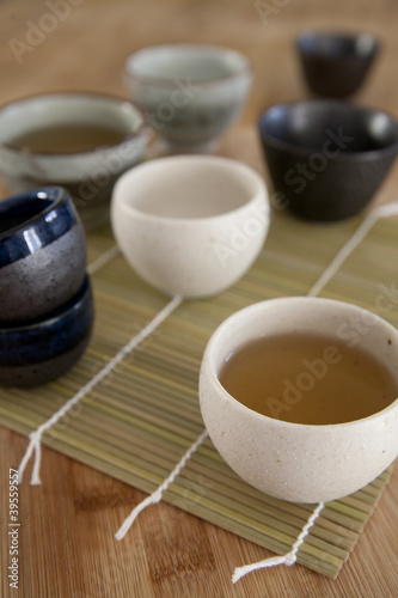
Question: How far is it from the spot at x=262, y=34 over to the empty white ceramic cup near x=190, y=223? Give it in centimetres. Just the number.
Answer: 48.9

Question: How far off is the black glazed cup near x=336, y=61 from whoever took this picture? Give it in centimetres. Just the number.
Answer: 72.6

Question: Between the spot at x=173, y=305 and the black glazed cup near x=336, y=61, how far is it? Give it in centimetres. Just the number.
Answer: 30.9

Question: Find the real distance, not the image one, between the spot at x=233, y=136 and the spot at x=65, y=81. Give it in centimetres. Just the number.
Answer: 17.5

